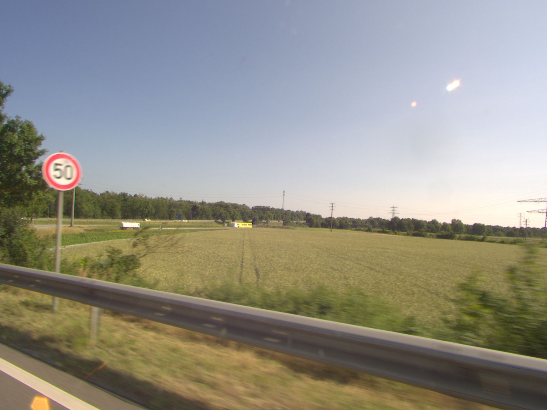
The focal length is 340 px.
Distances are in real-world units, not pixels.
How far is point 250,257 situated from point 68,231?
45.2 meters

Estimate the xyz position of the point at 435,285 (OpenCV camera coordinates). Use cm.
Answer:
(1167, 556, 2407)

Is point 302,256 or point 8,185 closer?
point 8,185

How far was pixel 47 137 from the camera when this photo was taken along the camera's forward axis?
14902 mm

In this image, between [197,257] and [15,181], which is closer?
[15,181]

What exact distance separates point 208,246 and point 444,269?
1176 inches

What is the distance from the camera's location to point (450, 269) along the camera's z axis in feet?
109

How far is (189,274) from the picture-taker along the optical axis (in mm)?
24985

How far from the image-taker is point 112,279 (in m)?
8.98

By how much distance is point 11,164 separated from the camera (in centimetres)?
1494

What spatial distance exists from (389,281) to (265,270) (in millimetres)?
10001

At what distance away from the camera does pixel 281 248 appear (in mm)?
50311

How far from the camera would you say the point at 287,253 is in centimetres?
4289

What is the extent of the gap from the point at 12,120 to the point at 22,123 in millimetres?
579

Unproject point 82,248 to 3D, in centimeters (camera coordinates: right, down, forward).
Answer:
(-2211, 486, 3878)

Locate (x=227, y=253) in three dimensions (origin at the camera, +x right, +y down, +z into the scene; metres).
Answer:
(-5.37, 5.51, 39.42)

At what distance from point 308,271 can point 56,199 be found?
1925 centimetres

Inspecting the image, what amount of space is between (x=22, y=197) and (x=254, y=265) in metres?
20.0

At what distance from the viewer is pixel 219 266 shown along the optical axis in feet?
97.8

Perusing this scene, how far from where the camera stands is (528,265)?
4.81 meters

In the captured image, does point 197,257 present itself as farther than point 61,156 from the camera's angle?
Yes

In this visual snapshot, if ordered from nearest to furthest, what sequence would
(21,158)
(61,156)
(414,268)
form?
1. (61,156)
2. (21,158)
3. (414,268)

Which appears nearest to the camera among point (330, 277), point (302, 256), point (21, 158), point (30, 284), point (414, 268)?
point (30, 284)
